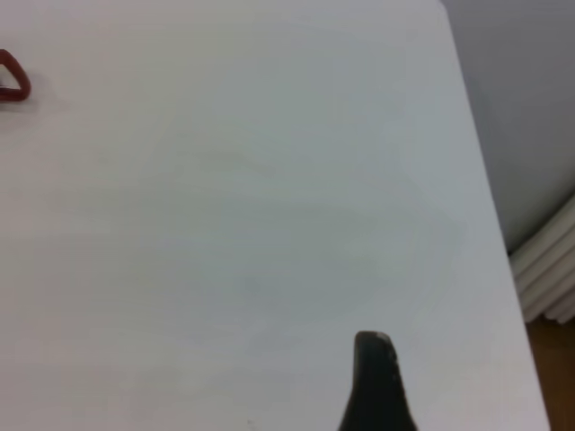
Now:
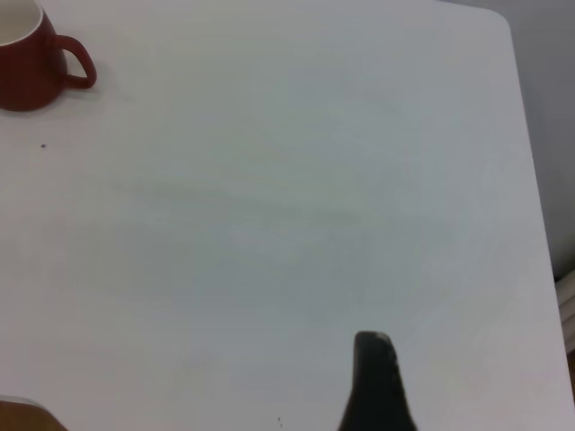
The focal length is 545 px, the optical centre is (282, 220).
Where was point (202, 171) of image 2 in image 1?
[150, 177]
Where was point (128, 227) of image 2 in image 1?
[76, 241]
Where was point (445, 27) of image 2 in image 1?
[384, 17]
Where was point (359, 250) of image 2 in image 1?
[316, 245]
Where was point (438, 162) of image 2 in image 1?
[387, 151]
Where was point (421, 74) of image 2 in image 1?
[364, 65]
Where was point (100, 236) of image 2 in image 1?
[46, 253]
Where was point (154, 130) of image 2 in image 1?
[97, 139]
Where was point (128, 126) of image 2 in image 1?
[69, 136]
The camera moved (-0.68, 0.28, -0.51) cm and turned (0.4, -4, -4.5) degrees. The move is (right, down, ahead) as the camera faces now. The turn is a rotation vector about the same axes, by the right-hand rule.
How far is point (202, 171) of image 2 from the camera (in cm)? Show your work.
In image 1: (150, 177)
Lens distortion: small
Without the rotation = (150, 177) rotated by (-0.4, 4, 4.5) degrees = (193, 173)
Shift in x = 193 - 202 = -9 px, too small to triangulate
Depth by eye ≈ 51.7 cm
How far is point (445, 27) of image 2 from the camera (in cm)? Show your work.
In image 1: (384, 17)
Lens distortion: small
Without the rotation = (384, 17) rotated by (-0.4, 4, 4.5) degrees = (439, 28)
Shift in x = 439 - 445 = -6 px, too small to triangulate
Depth by eye ≈ 65.2 cm
